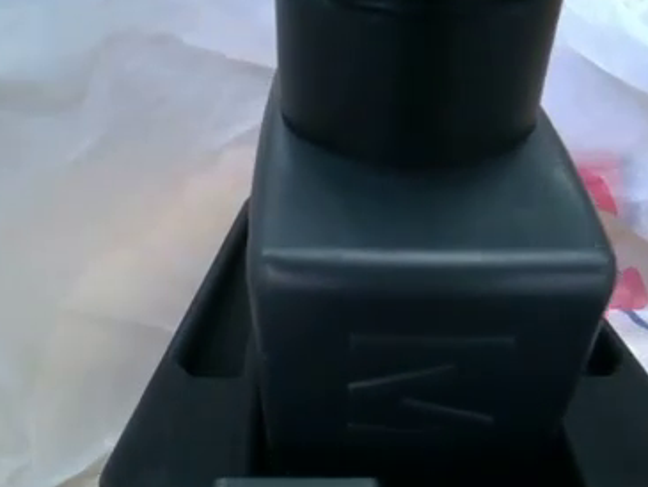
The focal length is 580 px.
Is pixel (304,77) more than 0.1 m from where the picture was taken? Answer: No
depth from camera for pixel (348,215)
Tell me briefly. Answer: About 0.059 m from the camera.
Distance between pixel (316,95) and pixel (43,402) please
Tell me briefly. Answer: It's about 0.122 m.
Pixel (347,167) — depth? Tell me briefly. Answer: Roughly 0.065 m from the viewpoint.
